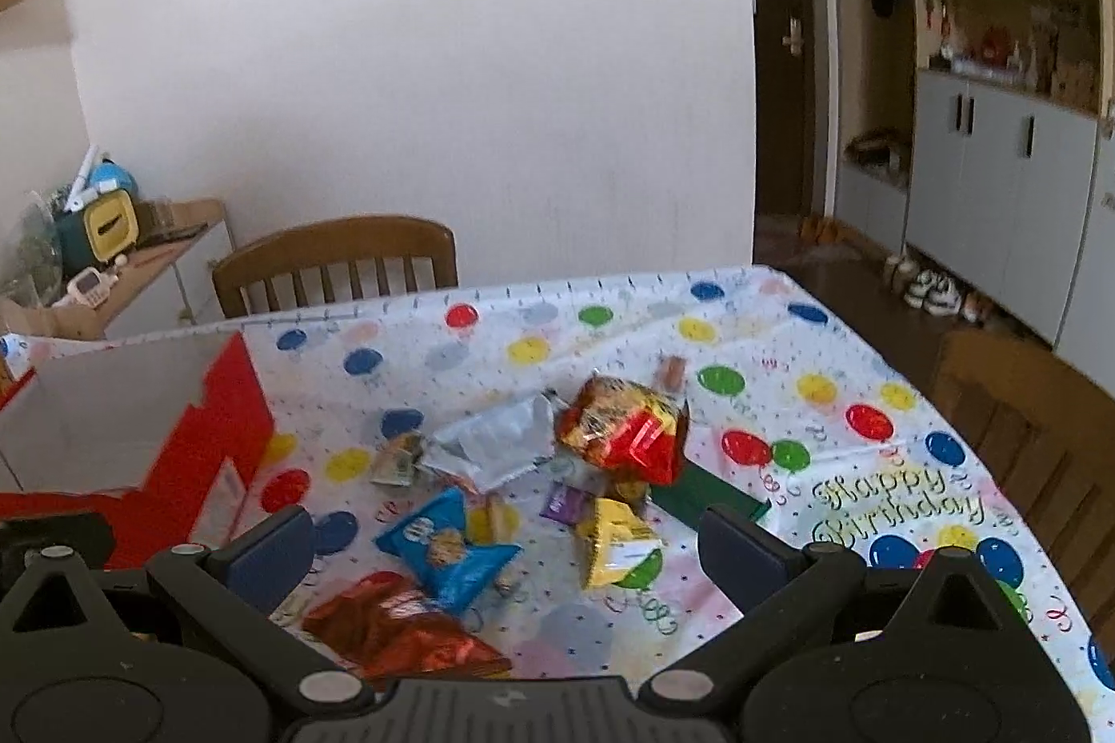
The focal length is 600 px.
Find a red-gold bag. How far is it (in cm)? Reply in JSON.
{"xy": [622, 427], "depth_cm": 39.9}
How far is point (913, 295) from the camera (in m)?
2.035
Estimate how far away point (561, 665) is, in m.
0.306
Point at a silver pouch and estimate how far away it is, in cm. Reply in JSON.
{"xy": [494, 439], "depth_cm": 43.4}
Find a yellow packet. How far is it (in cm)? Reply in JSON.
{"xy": [614, 543], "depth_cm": 34.1}
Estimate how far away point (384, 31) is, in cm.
111.4
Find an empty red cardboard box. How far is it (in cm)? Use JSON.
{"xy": [210, 467], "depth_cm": 40.1}
